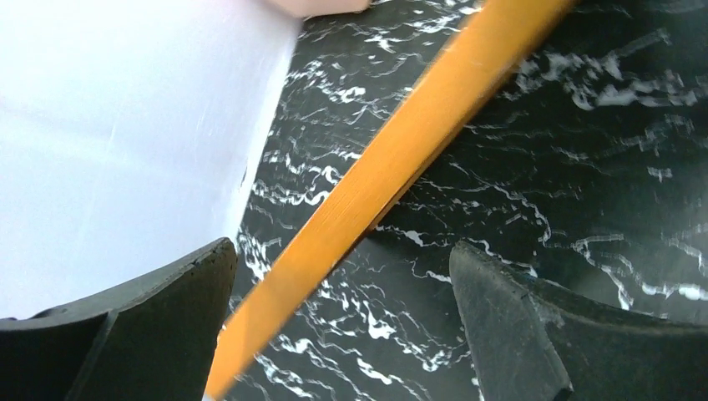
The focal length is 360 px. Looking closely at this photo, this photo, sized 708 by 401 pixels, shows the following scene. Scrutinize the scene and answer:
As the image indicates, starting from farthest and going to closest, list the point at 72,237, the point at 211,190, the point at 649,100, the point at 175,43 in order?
1. the point at 211,190
2. the point at 175,43
3. the point at 72,237
4. the point at 649,100

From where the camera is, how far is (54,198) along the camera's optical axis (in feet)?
1.613

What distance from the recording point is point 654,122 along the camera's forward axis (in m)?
0.324

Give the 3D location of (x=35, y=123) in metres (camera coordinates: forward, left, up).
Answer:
(0.461, 0.404, 0.105)

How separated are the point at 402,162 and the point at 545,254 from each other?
281 mm

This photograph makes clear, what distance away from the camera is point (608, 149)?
342mm

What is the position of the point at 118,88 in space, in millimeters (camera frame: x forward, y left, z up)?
(517, 331, 167)

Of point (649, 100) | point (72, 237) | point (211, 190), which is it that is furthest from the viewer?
point (211, 190)

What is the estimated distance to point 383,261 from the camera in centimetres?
47.2

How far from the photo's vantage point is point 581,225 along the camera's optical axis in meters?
0.344

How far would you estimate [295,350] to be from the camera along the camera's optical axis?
21.01 inches

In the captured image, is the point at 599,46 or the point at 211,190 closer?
the point at 599,46

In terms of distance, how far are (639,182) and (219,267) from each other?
14.46 inches

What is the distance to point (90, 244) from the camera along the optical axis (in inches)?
21.02

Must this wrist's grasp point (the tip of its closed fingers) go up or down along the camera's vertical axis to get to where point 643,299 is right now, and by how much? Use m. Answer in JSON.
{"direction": "down", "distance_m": 0.064}

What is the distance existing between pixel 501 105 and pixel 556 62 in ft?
0.225

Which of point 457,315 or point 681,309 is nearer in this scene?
point 681,309

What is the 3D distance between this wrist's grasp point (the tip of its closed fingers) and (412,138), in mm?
52

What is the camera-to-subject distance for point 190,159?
2.017ft

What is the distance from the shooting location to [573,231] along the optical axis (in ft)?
1.137

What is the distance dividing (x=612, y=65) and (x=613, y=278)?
20.8cm

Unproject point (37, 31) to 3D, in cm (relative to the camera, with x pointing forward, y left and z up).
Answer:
(44.4, 38.5, 21.5)

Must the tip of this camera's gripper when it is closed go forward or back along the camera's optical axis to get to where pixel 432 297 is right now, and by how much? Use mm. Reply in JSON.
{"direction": "forward", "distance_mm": 272}

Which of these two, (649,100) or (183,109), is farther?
(183,109)

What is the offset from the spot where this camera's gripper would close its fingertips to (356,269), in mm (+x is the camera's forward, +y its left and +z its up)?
(347, -14, -72)

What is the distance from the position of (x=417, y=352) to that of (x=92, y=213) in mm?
497

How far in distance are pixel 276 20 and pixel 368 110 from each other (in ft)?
0.957
